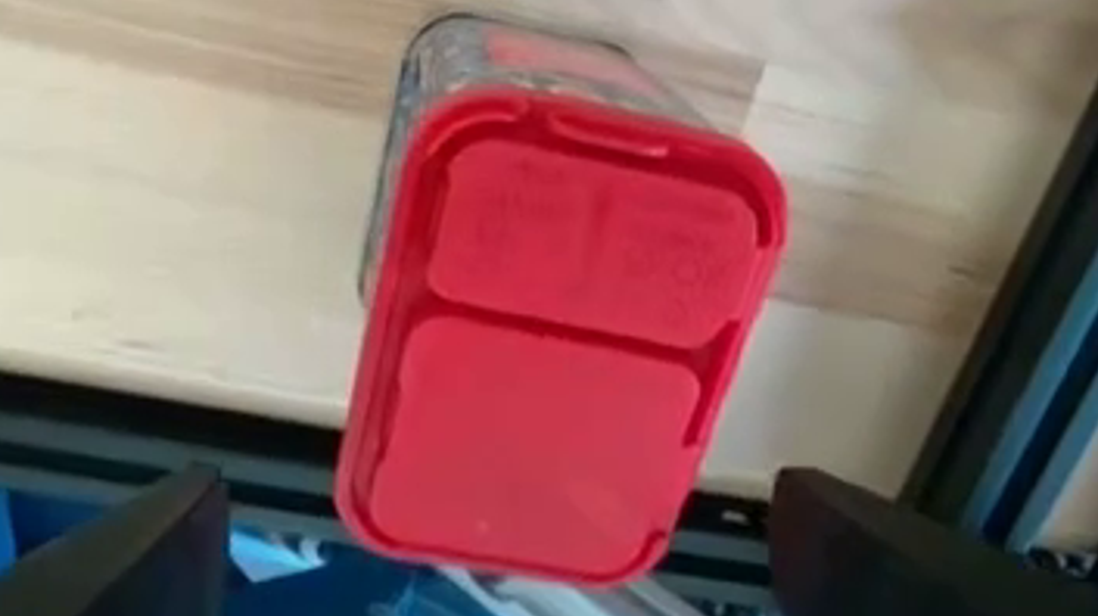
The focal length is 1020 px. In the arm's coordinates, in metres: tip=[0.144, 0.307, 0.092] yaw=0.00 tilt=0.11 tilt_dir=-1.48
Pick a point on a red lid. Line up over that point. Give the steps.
Red lid: pixel (589, 219)
Where the gripper would land: (496, 402)
Offset right in the picture ≈ 0.011 m
Offset up in the picture ≈ 0.024 m
Picture right, in the arm's axes = (cos(yaw), sin(yaw)) = (cos(0.00), sin(0.00)) = (1.000, 0.000)
Picture up, in the arm's axes = (-sin(yaw), cos(yaw)) = (0.000, 1.000)
Move = offset right × picture right + offset up × picture up = 0.011 × (1.000, 0.000) + 0.024 × (0.000, 1.000) = (0.011, 0.024) m
New position = tip + move = (0.144, 0.307) + (0.011, 0.024) = (0.155, 0.331) m
Distance to move = √(0.011² + 0.024²) = 0.026 m
Lined up before moving (within 0.02 m)? 0.026 ≥ 0.02, so no
